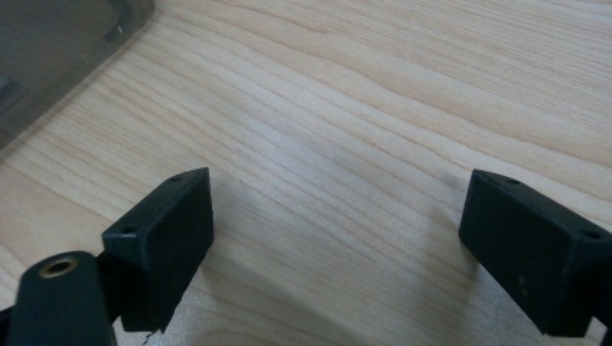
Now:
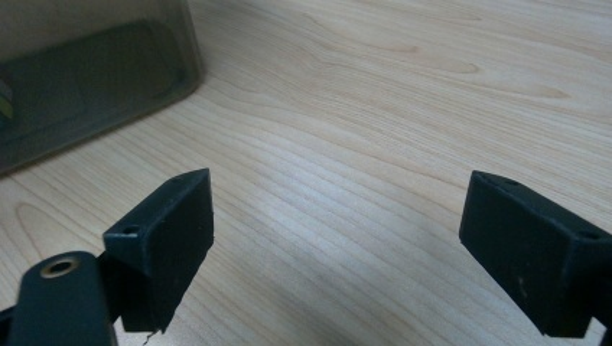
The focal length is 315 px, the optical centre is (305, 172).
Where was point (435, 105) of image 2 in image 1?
out of view
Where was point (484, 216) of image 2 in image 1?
on the gripper
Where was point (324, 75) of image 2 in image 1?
out of view
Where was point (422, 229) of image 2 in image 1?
[226, 51]
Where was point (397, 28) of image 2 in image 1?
out of view
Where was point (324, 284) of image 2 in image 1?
[117, 97]
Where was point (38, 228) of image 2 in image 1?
out of view
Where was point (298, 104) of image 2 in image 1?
out of view
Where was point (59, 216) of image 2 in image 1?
out of view
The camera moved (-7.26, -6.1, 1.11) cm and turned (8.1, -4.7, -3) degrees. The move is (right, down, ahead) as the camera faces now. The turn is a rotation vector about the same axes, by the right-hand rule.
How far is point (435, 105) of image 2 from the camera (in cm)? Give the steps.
In image 1: out of view, so can't triangulate
Depth ≈ 18.4 cm
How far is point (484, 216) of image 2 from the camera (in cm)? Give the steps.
In image 1: it moves with the camera, so can't triangulate
Depth ≈ 8.1 cm
